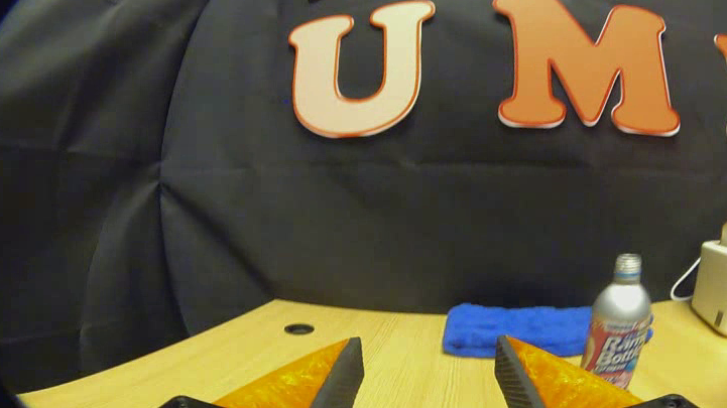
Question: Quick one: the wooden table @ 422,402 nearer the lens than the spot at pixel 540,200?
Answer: Yes.

